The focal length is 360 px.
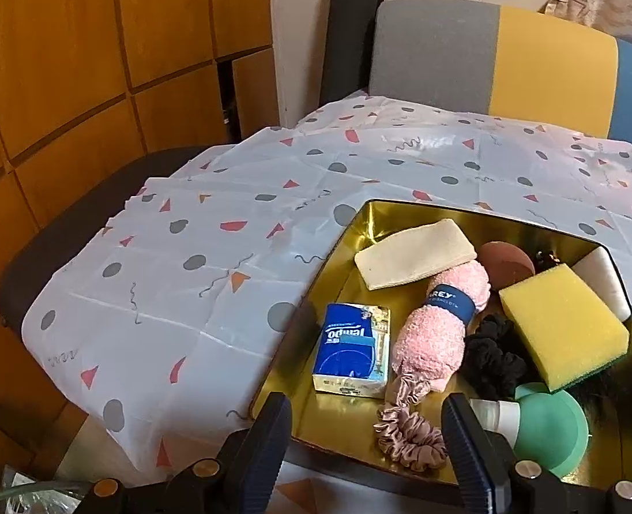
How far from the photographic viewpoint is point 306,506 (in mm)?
189

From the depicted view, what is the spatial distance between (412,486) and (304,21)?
1.552 m

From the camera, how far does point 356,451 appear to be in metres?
0.216

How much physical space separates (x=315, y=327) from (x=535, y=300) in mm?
181

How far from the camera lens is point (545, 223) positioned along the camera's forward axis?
41.6 cm

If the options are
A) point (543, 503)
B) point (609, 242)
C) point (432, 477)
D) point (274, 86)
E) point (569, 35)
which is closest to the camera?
point (543, 503)

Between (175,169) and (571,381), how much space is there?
29.09 inches

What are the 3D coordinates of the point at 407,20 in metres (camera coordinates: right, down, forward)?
(0.250, -0.751, 0.905)

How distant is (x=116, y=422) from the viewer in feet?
0.861

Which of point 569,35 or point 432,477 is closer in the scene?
point 432,477

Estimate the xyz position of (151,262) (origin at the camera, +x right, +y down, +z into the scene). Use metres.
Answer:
(-0.217, 0.001, 0.433)

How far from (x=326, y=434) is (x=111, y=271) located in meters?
0.370

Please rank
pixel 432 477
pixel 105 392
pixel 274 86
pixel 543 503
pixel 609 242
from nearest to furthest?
pixel 543 503 < pixel 432 477 < pixel 105 392 < pixel 609 242 < pixel 274 86

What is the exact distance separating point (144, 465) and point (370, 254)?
0.968 ft

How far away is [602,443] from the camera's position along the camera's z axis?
178 mm

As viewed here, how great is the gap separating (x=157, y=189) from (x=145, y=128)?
0.439 m

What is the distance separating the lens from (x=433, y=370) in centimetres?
23.1

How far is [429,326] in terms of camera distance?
24.7cm

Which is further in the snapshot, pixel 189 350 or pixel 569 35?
pixel 569 35

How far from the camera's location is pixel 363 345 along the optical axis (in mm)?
257

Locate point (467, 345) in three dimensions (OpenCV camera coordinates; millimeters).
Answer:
(112, 65, 241)

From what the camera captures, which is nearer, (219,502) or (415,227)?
(219,502)

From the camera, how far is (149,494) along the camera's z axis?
0.066 m
